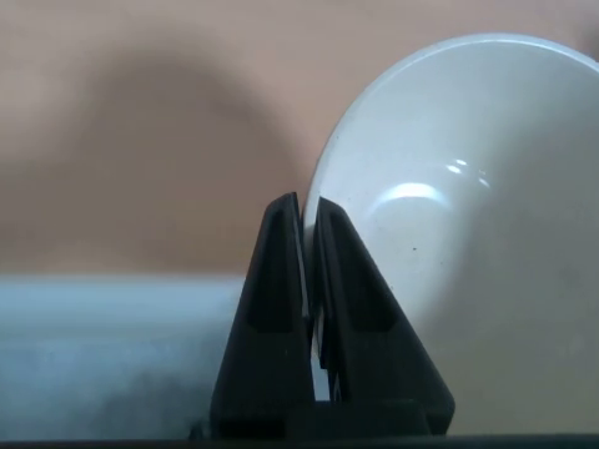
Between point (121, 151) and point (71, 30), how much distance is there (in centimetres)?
7.9

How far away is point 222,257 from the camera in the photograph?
229 millimetres

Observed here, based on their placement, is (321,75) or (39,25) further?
(321,75)

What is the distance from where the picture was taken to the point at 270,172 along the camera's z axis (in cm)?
26.6

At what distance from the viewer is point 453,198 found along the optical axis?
0.208m

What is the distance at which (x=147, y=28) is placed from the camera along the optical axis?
0.252m

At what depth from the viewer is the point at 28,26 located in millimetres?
222

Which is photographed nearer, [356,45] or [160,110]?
[160,110]

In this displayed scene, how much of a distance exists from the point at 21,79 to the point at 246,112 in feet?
0.426

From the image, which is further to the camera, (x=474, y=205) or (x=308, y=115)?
(x=308, y=115)

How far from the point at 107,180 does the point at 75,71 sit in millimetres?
68

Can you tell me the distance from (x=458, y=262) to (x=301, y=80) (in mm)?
169

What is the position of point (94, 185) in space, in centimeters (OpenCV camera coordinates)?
(-11.4, -2.2, 21.9)

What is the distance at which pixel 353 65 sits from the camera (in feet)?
1.050

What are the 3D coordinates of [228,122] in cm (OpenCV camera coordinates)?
(-4.6, -6.6, 26.2)

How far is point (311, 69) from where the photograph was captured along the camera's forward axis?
0.985 feet

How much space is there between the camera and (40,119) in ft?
0.702

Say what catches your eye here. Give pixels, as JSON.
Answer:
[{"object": "bowl", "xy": [501, 213]}]
